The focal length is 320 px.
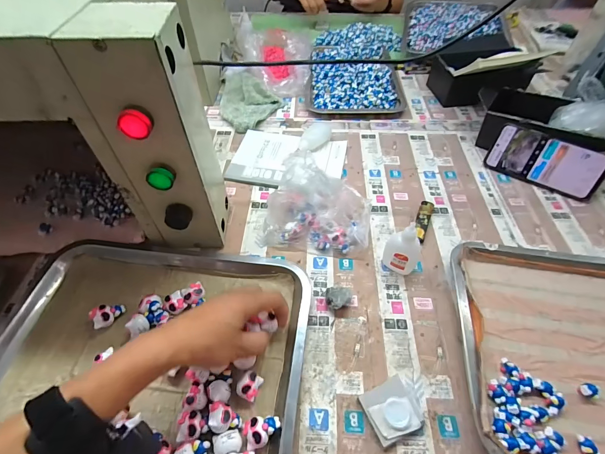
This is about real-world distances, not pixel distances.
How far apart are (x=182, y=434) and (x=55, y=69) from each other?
34.1 cm

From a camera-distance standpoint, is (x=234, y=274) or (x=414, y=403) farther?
(x=234, y=274)

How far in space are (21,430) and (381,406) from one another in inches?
11.64

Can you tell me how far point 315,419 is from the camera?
330 mm

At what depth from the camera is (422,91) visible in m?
0.72

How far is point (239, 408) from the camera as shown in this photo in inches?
13.01

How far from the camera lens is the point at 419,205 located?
1.685ft

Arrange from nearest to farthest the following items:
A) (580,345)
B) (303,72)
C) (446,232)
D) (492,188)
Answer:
(580,345) → (446,232) → (492,188) → (303,72)

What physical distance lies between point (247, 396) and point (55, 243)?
354mm

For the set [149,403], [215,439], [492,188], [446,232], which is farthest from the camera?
[492,188]

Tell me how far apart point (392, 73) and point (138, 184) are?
62.3 centimetres

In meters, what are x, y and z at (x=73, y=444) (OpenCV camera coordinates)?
(-0.159, 0.152, 0.223)

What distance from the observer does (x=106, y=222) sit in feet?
1.53

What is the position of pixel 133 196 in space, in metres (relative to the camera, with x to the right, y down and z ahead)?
(-0.201, -0.037, 0.382)

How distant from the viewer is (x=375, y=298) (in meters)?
0.42

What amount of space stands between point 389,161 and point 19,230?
60.1 centimetres

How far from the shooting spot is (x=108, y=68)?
0.870 feet

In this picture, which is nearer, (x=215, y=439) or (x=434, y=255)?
(x=215, y=439)

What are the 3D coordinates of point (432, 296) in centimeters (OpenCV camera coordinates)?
(17.1, 9.2, 42.1)

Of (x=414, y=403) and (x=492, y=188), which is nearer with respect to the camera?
(x=414, y=403)

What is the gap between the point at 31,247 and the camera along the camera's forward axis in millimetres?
457

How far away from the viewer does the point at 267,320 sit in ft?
1.18

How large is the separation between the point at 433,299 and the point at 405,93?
0.50 m
